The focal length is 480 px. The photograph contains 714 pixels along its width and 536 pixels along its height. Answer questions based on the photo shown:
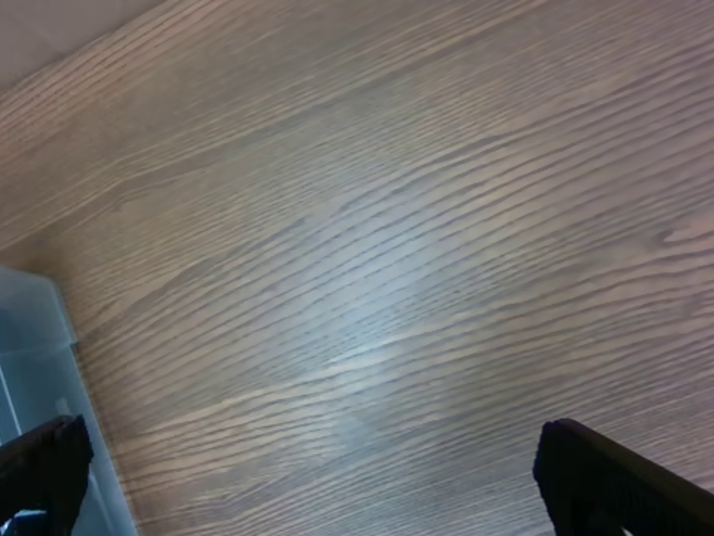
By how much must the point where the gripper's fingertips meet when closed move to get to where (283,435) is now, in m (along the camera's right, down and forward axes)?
(-0.052, 0.104, 0.301)

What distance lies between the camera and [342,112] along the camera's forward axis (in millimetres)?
417

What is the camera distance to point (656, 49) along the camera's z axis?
391 mm

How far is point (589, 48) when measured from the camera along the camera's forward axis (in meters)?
0.397

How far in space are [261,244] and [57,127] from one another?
250mm

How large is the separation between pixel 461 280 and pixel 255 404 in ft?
0.651

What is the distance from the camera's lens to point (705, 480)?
357 mm

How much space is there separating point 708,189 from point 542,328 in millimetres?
156

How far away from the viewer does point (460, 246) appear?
1.292 feet

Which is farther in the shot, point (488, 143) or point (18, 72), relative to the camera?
point (18, 72)

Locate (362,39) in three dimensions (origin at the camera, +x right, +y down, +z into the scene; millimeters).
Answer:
(4, -200, 422)

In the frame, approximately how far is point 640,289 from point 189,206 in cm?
37.1

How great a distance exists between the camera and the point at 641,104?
15.28 inches

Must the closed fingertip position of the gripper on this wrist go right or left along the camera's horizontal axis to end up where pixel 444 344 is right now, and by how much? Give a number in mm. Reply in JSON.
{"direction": "right", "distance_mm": 76}

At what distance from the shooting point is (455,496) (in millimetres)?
375

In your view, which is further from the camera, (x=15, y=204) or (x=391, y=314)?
(x=15, y=204)

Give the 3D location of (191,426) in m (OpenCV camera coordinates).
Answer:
(-0.144, 0.137, 0.406)

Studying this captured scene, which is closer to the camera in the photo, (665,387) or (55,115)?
(665,387)

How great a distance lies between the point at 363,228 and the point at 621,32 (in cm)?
25.3

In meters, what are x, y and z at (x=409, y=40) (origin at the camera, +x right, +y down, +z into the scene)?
(0.044, -0.194, 0.416)

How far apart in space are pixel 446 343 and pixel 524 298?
6.8 centimetres

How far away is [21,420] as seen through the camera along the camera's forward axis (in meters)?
0.319

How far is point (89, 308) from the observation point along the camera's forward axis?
0.429 m

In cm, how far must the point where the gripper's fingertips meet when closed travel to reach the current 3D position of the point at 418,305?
30.4

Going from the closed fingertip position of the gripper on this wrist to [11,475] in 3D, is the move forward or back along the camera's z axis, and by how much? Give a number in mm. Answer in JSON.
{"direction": "back", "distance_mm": 28}
